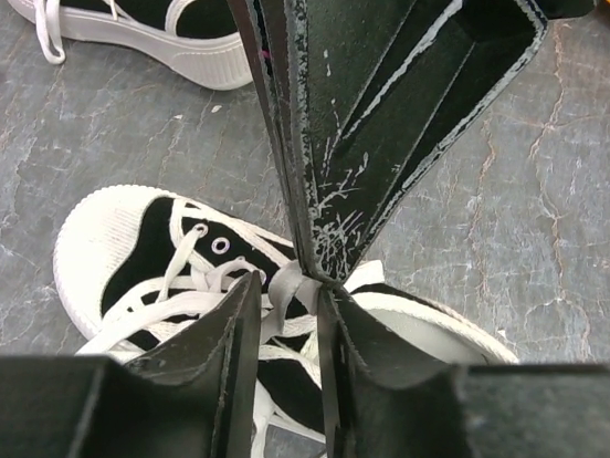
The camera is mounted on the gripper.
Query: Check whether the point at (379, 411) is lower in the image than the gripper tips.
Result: Yes
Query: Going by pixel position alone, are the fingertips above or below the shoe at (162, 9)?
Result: Below
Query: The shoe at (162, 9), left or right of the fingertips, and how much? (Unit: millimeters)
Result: 80 mm to the left
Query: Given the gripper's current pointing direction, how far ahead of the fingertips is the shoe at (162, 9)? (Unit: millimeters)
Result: Roughly 196 mm
